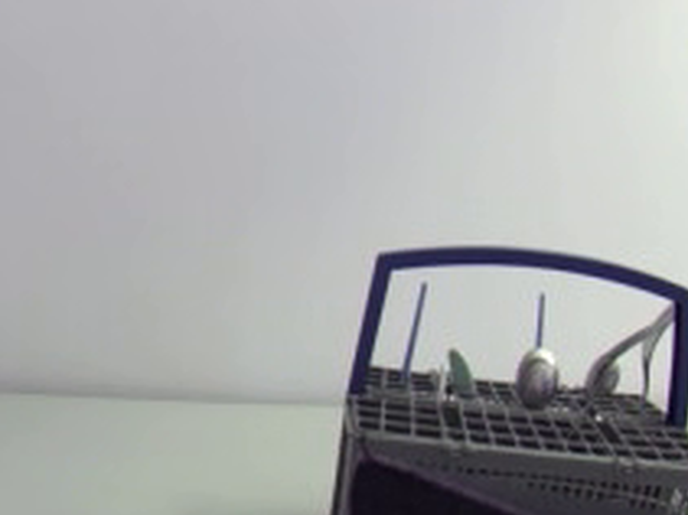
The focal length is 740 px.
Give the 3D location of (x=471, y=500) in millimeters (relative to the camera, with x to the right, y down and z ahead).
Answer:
(16, 27, 81)

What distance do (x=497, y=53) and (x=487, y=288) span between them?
0.897 feet

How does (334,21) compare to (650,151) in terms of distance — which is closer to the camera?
(334,21)

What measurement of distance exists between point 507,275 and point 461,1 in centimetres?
32.1

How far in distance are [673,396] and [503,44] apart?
20.57 inches

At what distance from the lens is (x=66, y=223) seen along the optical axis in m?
0.733

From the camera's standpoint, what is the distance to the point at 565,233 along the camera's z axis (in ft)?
2.944

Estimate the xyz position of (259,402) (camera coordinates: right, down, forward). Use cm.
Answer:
(-9.2, 16.1, 81.2)

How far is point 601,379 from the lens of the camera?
1.642ft

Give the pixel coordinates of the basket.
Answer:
[516,477]

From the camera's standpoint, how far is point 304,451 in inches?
26.23

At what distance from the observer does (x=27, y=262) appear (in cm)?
72.5

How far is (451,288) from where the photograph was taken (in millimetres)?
863

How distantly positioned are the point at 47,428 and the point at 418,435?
1.331 ft

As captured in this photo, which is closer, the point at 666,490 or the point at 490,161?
the point at 666,490

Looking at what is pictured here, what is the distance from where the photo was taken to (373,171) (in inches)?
32.24

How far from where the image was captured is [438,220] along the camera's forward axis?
2.781 feet
